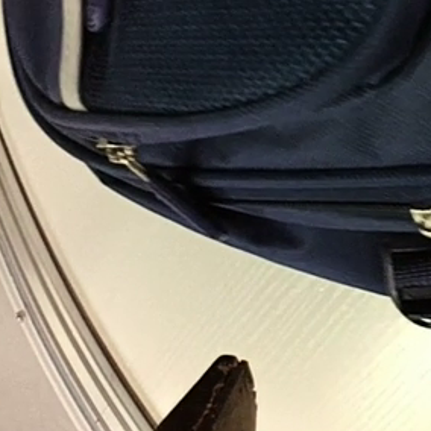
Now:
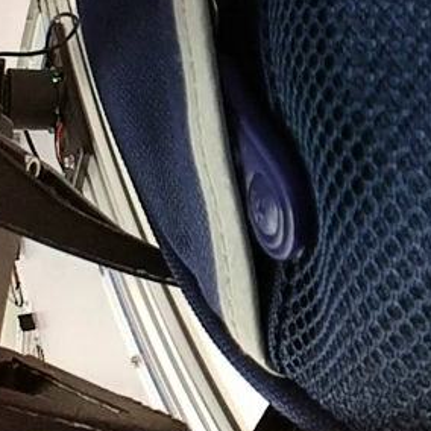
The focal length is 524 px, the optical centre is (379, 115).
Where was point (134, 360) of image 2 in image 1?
[19, 315]
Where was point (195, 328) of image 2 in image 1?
[72, 272]
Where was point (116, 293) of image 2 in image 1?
[3, 258]
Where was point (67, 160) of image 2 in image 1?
out of view
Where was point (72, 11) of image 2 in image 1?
out of view
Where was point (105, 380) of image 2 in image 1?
out of view
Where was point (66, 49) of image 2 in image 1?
out of view
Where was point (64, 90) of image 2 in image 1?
out of view
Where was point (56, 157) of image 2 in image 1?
out of view
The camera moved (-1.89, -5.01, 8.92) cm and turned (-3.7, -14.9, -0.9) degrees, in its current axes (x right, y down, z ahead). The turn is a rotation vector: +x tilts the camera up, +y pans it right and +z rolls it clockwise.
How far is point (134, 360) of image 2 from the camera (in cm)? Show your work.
In image 1: (19, 315)
Lens distortion: too large to triangulate
Depth by eye ≈ 36.3 cm
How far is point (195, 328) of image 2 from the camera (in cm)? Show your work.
In image 1: (72, 272)
Lens distortion: too large to triangulate
Depth by eye ≈ 32.5 cm
